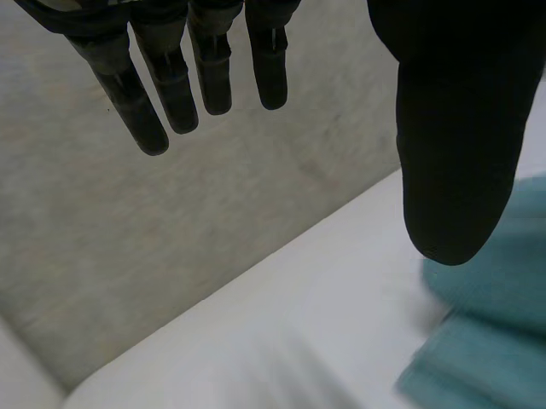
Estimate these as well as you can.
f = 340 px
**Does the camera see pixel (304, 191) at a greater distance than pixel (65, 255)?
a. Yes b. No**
a

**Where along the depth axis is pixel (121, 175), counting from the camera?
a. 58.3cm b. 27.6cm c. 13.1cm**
a

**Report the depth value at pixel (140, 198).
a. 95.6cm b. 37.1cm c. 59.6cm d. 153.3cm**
c

